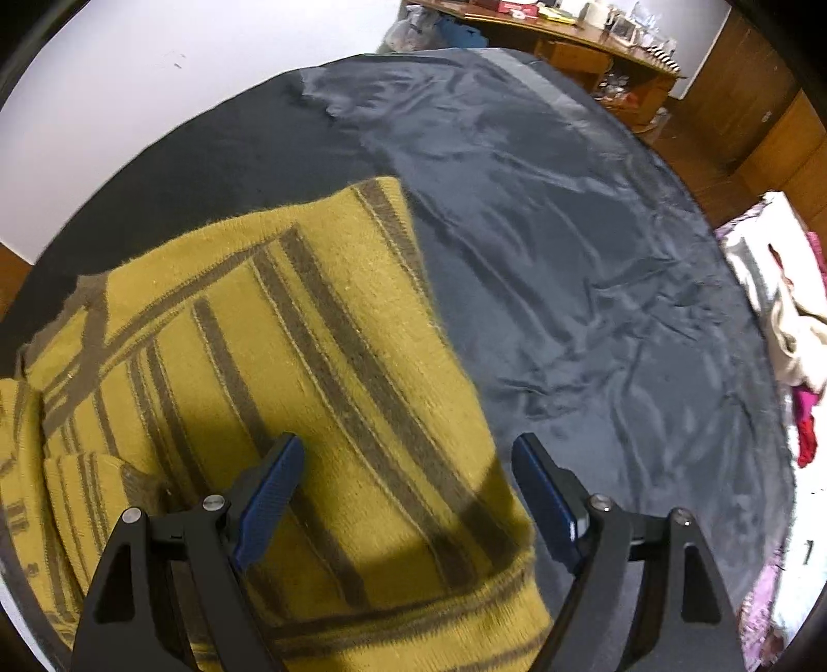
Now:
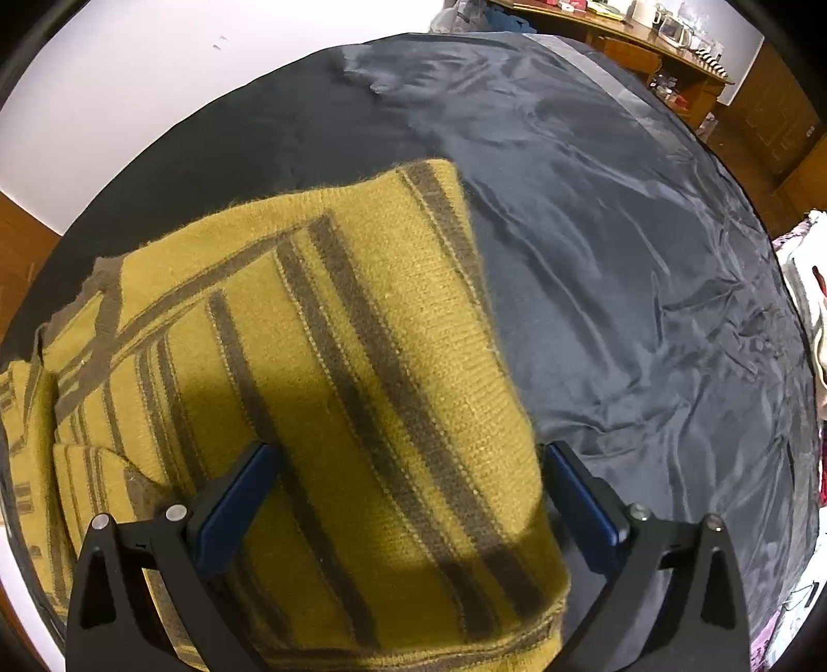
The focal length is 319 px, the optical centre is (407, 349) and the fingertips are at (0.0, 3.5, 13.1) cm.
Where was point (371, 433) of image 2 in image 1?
[341, 401]
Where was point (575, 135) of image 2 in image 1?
[510, 143]
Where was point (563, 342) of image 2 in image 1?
[500, 321]
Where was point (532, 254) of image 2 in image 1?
[468, 250]
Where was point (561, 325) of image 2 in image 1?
[497, 307]
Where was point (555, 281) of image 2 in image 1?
[490, 270]
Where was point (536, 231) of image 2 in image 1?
[471, 230]
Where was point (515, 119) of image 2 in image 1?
[455, 133]
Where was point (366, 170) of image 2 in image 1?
[325, 188]
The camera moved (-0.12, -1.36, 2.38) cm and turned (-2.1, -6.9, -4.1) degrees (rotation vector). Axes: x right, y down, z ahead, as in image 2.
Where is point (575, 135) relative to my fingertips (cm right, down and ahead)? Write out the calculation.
Same point in image 1: (510, 143)
Lens distortion: too large to triangulate
Estimated depth ≈ 16.1 cm
Right of the camera ≈ 11.6 cm
Down from the camera ≈ -14.9 cm
Offset = (right, down, depth) − fingertips = (11.6, -14.9, 16.1) − (0.0, 3.5, 13.1) = (11.6, -18.4, 3.0) cm
Between the fingers? no
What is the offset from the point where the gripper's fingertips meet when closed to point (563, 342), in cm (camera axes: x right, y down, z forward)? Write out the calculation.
Same point in image 1: (500, 321)
Lens distortion: small
Corrected for the turn = (500, 321) rotated by (2.1, 6.9, 4.1) degrees = (546, 316)
Parallax in y = 316 − 342 = -26 px
Pixels from centre = 316 − 349 = -33 px
Depth = (focal length × move down − pixels from centre × move ahead) ÷ parallax = (319 × (-1.36) − (-33) × 2.38) ÷ (-26) = (-433.84 − (-78.54)) ÷ (-26) = -355.3 ÷ (-26) = 13.7 cm
Right of the camera ≈ 7.3 cm
Down from the camera ≈ -0.3 cm
Offset = (right, down, depth) − fingertips = (7.3, -0.3, 13.7) − (0.0, 3.5, 13.1) = (7.3, -3.8, 0.6) cm
Between the fingers? no
